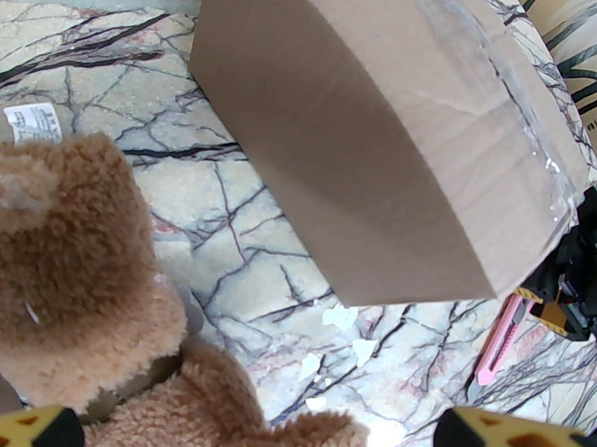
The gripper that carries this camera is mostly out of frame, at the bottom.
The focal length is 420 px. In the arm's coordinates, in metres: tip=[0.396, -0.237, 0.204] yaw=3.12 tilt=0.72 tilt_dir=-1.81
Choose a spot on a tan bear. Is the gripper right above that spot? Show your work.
Tan bear: pixel (55, 276)
Spot straight below the gripper: (198, 374)
Error right in the image ≈ -0.059 m
Error up in the image ≈ 0.041 m
Image right, in the arm's axes = (cos(yaw), sin(yaw)) = (cos(3.12), sin(3.12)) = (-1.000, 0.022)
Image up, in the arm's axes = (-sin(yaw), cos(yaw)) = (-0.022, -1.000)
Move = error right · image right + error up · image up = -0.059 · (-1.000, 0.022) + 0.041 · (-0.022, -1.000) = (0.058, -0.042) m
Target = tip + move = (0.396, -0.237) + (0.058, -0.042) = (0.454, -0.279) m
Length of the move = √(0.058² + (-0.042)²) = 0.072 m
Lined up (within 0.02 m)? 0.072 ≥ 0.02, so no
